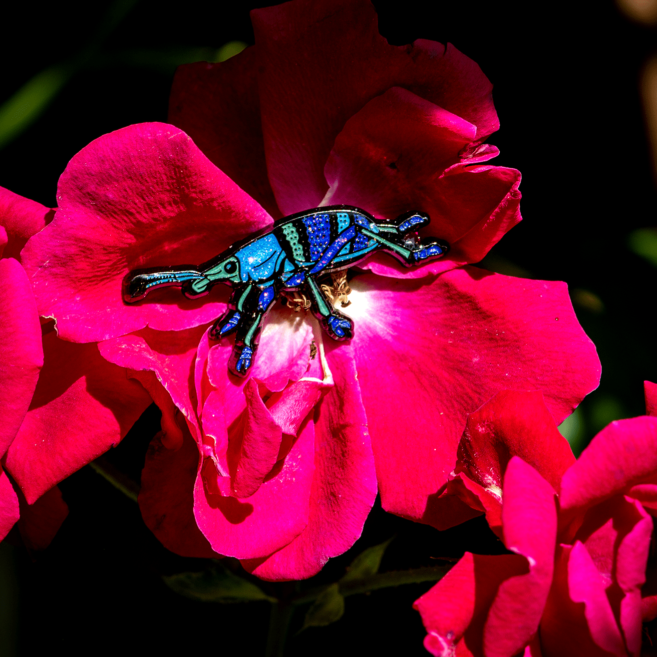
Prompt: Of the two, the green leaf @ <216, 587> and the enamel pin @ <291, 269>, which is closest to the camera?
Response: the enamel pin

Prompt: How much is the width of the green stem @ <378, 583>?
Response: 2 millimetres

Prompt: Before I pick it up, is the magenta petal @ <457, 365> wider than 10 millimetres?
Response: yes

